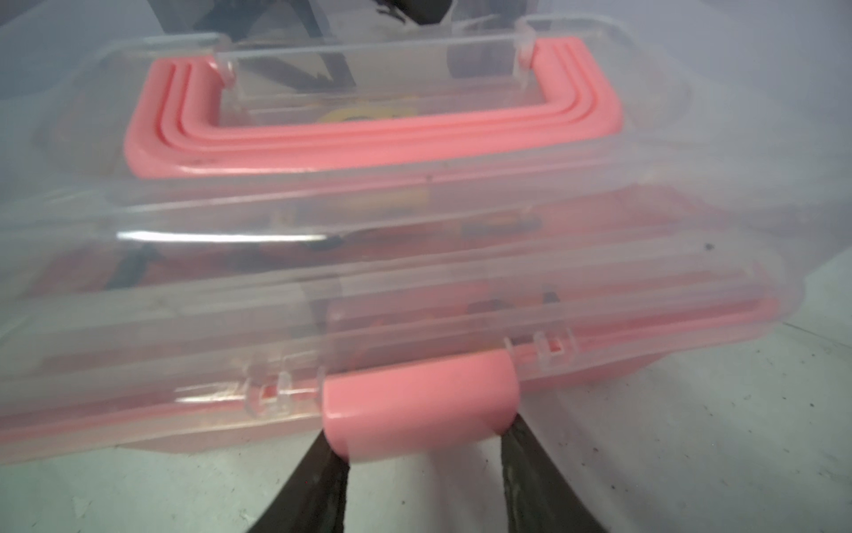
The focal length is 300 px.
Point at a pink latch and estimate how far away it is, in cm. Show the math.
Position in the image: (409, 407)
Edge pixels: (323, 422), (519, 391)
Size in pixels = √((519 − 323)² + (422 − 391)²) = 198 px
Actual size ≈ 4.9 cm
Distance from the camera = focal length × actual size / size in pixels = 300 × 4.9 / 198 = 7.4 cm
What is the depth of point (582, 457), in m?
0.14
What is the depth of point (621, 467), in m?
0.14
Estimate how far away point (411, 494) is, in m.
0.13
